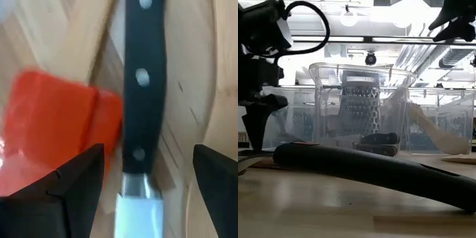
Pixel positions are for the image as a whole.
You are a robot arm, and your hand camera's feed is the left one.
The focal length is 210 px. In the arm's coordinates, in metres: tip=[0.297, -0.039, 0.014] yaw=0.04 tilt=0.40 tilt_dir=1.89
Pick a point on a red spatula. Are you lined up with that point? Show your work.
Red spatula: pixel (51, 143)
Where the gripper would land: (151, 156)
Error right in the image ≈ -0.051 m
Error up in the image ≈ 0.007 m
Image right, in the arm's axes = (cos(yaw), sin(yaw)) = (cos(0.04), sin(0.04)) = (0.999, 0.040)
Image up, in the arm's axes = (-sin(yaw), cos(yaw)) = (-0.040, 0.999)
Move = error right × image right + error up × image up = -0.051 × (0.999, 0.040) + 0.007 × (-0.040, 0.999) = (-0.051, 0.005) m
Target = tip + move = (0.297, -0.039) + (-0.051, 0.005) = (0.246, -0.034) m
Length of the move = √((-0.051)² + 0.005²) = 0.051 m
Lined up (within 0.02 m)? 0.051 ≥ 0.02, so no
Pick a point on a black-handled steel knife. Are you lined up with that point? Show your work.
Black-handled steel knife: pixel (142, 99)
Where the gripper would land: (151, 156)
Error right in the image ≈ -0.005 m
Error up in the image ≈ 0.030 m
Image right, in the arm's axes = (cos(yaw), sin(yaw)) = (cos(0.04), sin(0.04)) = (0.999, 0.040)
Image up, in the arm's axes = (-sin(yaw), cos(yaw)) = (-0.040, 0.999)
Move = error right × image right + error up × image up = -0.005 × (0.999, 0.040) + 0.030 × (-0.040, 0.999) = (-0.006, 0.030) m
Target = tip + move = (0.297, -0.039) + (-0.006, 0.030) = (0.291, -0.009) m
Length of the move = √((-0.006)² + 0.030²) = 0.031 m
Lined up (within 0.02 m)? 0.031 ≥ 0.02, so no
